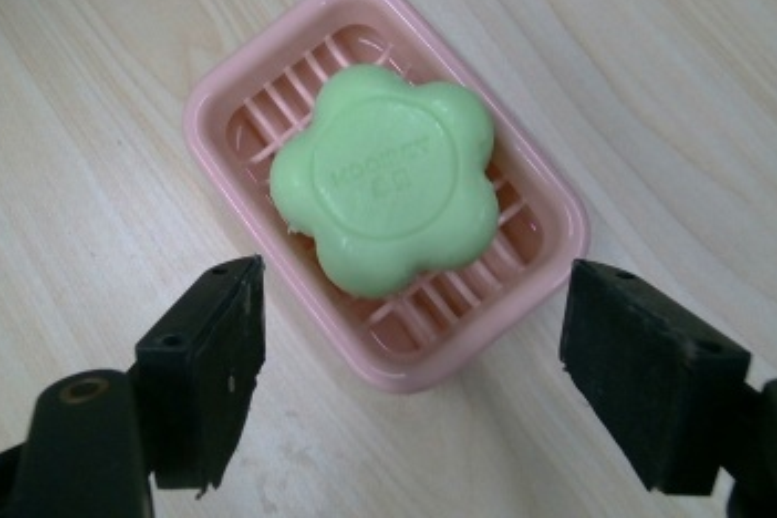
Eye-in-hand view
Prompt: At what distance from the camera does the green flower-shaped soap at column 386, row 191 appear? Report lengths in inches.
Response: Around 4.9 inches.

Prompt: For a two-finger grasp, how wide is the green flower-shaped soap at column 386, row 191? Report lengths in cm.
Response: It measures about 5.7 centimetres.

